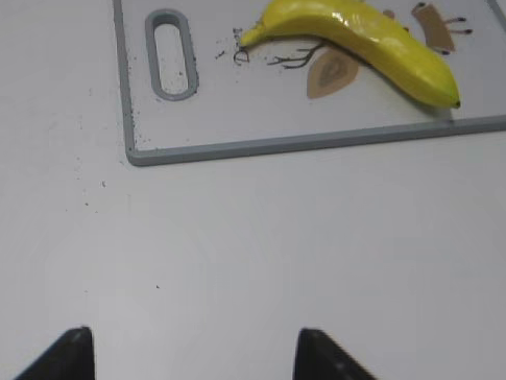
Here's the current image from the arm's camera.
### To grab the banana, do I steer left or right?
right

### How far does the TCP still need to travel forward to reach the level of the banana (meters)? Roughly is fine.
0.37 m

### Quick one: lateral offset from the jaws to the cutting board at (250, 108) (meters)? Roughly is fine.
0.05 m right

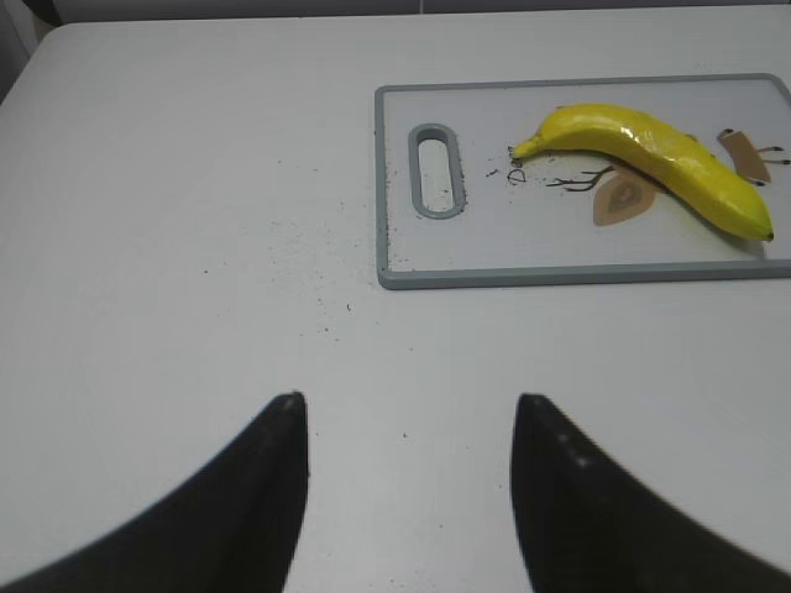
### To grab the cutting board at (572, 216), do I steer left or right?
right

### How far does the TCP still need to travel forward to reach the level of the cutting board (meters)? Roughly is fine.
0.33 m

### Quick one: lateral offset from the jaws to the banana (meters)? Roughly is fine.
0.16 m right

